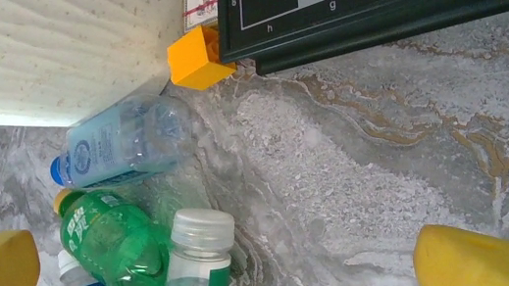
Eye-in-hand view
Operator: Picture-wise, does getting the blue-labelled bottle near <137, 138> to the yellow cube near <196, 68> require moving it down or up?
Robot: up
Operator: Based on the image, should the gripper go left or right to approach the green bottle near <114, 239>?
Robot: left
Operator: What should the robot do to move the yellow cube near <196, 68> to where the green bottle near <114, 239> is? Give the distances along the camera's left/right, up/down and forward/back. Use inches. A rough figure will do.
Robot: 2 left, 5 down, 0 forward
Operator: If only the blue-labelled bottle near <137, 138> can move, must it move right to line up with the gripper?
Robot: Yes
